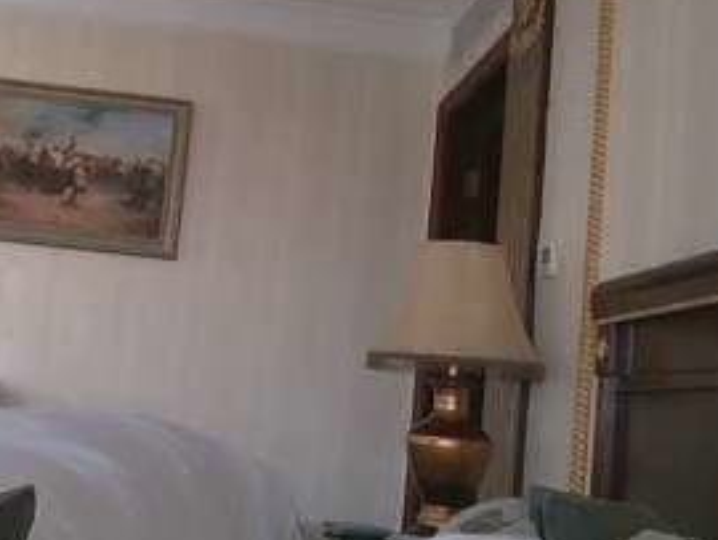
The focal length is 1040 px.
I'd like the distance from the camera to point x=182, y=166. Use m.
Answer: about 3.85 m
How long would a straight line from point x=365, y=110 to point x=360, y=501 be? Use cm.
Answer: about 147 cm
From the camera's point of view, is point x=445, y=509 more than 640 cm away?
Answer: no
